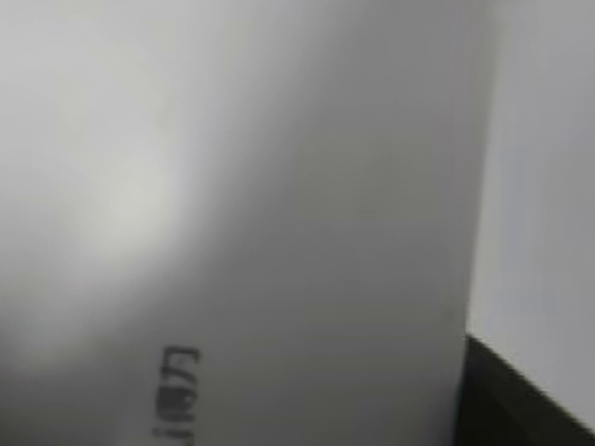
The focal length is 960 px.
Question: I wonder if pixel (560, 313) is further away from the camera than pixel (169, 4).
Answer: yes

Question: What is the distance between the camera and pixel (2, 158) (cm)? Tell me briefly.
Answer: Looks like 10.2 cm.

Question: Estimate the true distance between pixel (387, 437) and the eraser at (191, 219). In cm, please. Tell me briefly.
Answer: Best guess: 3.4 cm.

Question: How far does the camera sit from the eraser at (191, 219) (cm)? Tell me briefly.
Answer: Somewhere near 10.4 cm.

